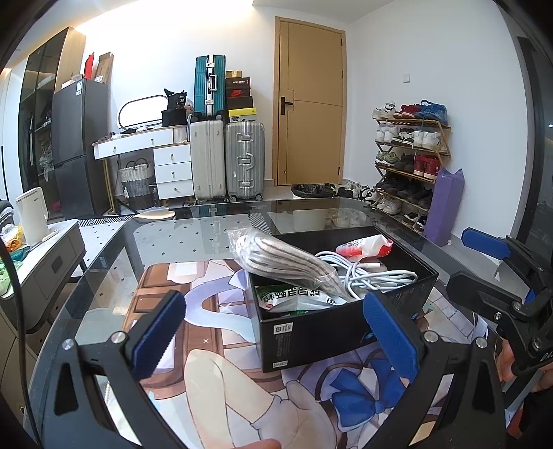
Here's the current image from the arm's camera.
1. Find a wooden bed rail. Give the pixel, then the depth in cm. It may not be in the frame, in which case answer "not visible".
not visible
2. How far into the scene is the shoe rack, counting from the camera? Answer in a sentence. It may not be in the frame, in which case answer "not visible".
In this image, the depth of the shoe rack is roughly 138.0 centimeters.
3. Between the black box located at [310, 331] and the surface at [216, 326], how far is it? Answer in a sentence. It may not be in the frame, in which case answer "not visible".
The segment joining the surface at [216, 326] and the black box located at [310, 331] has a length of 11.1 centimeters.
